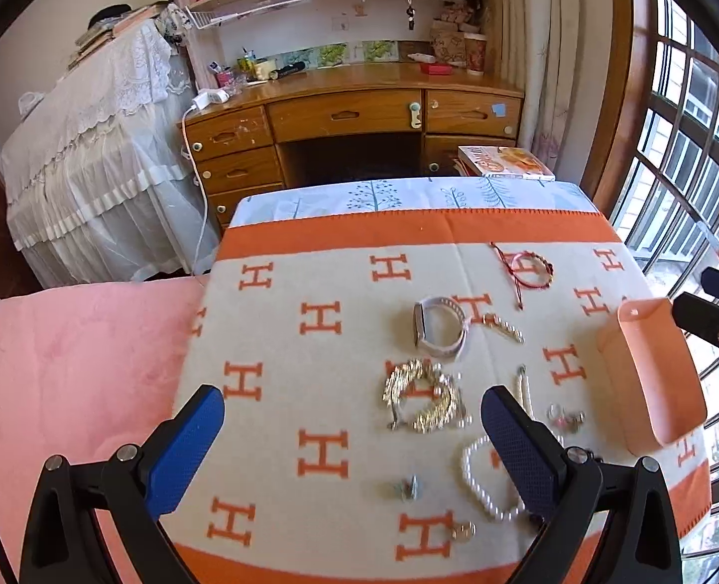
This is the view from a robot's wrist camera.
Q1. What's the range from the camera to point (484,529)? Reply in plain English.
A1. 19 centimeters.

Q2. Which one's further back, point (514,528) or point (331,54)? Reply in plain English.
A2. It would be point (331,54).

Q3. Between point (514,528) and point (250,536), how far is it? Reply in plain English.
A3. Close to 23 centimeters.

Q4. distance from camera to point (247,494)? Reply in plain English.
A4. Looks like 22 centimeters.

